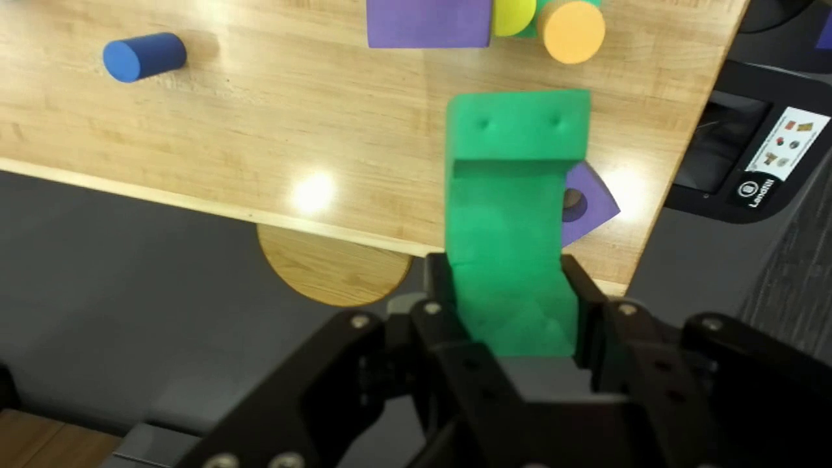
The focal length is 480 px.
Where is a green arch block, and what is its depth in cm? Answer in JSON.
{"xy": [517, 214], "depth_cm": 15.3}
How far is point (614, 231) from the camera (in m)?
0.533
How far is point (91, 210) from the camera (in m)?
1.903
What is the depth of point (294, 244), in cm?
97.6
